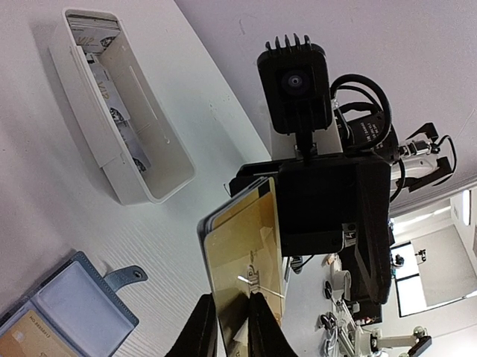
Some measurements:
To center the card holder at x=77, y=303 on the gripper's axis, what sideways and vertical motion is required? You'd move 14.6 cm to the left and 10.4 cm down.
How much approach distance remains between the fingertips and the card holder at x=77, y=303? Looks like 5.7 cm.
